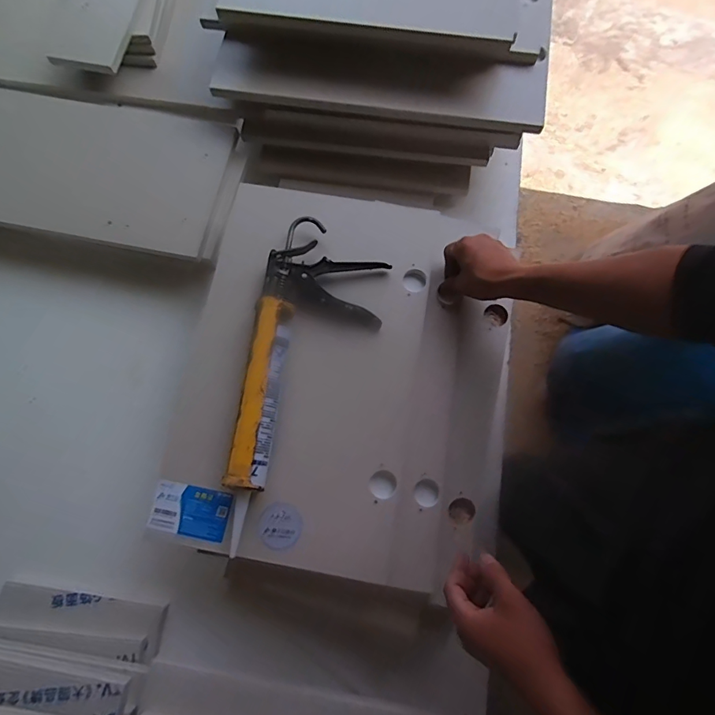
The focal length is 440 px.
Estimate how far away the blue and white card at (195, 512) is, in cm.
57.0
